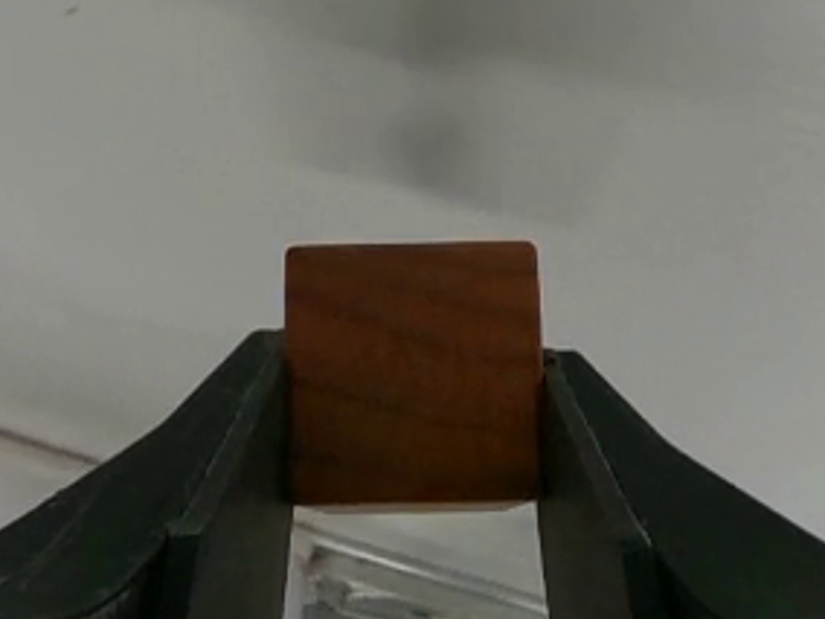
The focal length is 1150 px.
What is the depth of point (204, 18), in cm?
20.6
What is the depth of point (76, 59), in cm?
22.4
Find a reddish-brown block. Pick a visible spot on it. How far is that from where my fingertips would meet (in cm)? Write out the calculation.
Where the fingertips would meet: pixel (409, 366), depth ≈ 14.9 cm
Reddish-brown block: pixel (413, 338), depth ≈ 13.0 cm
Forward = object depth - fingertip depth = 13.0 - 14.9 = -1.9 cm
Right of the fingertips ≈ 0.1 cm
Down from the fingertips ≈ -0.6 cm
Total distance = √(forward² + right² + down²) = √((-1.9)² + 0.1² + (-0.6)²) = 2.0 cm
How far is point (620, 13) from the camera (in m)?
0.182
